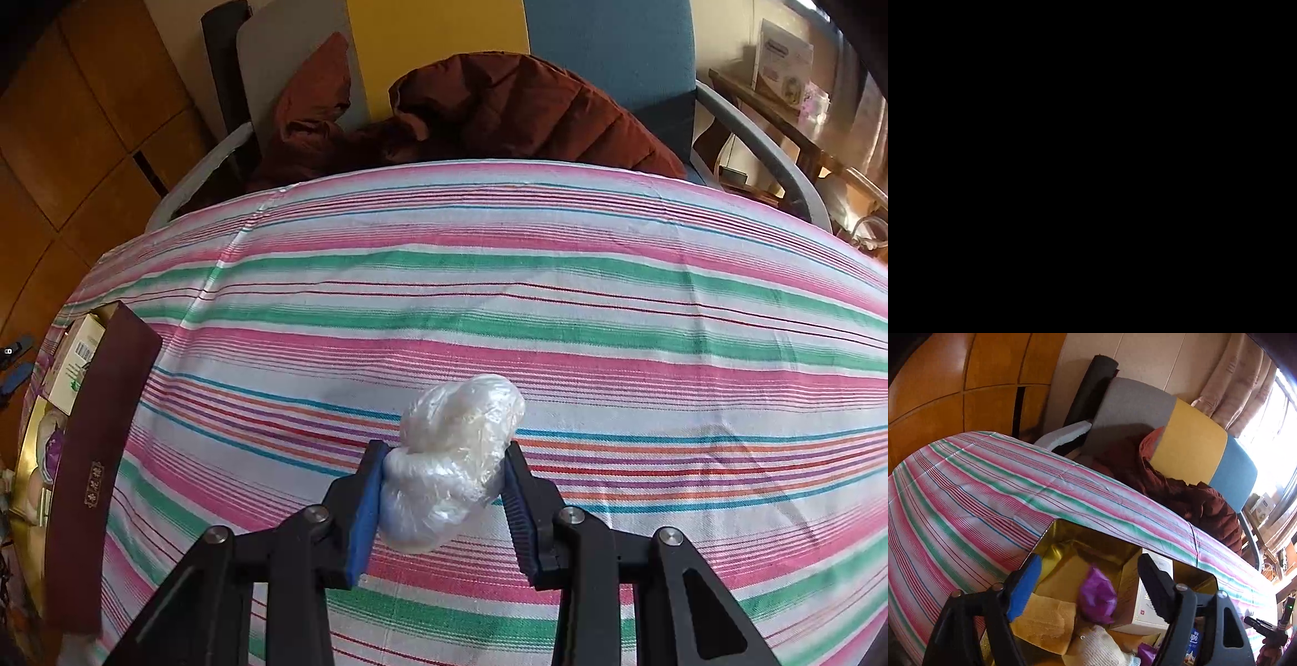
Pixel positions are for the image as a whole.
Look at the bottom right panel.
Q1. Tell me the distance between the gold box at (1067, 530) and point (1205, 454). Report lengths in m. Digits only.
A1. 0.866

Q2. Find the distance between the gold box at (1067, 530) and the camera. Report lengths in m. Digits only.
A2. 0.202

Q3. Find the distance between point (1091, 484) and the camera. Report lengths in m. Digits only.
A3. 0.341

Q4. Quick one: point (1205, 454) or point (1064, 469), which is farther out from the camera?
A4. point (1205, 454)

